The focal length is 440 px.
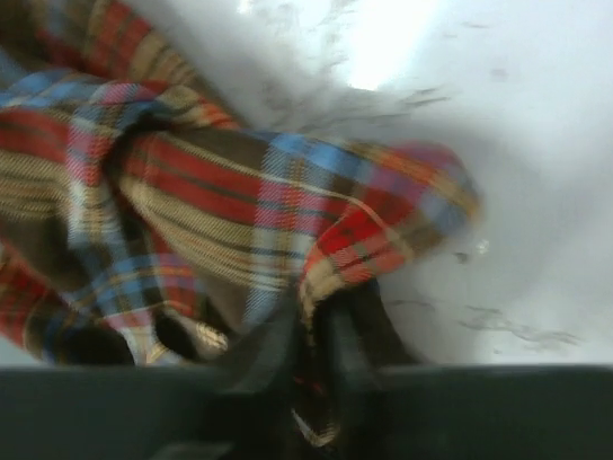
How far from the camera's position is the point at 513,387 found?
33mm

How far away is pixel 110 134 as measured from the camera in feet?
0.48

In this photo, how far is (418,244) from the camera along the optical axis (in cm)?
11.6

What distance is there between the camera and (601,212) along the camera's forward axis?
12.2 cm

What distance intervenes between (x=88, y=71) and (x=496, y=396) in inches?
7.76

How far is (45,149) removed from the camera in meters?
0.16

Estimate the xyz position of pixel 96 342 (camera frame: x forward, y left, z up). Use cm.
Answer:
(27.6, 13.0, -7.0)

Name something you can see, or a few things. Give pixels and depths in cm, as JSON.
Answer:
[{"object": "shirt", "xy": [222, 206], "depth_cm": 14.4}]

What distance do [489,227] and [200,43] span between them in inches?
5.19

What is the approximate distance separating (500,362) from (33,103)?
194mm

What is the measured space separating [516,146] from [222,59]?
11.5 cm

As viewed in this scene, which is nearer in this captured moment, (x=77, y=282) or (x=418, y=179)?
(x=418, y=179)

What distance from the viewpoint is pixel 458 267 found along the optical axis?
0.517 ft

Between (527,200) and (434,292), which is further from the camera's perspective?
(434,292)

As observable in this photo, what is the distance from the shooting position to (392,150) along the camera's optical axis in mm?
126

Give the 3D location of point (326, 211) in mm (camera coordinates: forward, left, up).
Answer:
(130, -6, 5)

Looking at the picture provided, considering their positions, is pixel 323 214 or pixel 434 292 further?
pixel 434 292

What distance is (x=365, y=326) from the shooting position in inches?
3.94
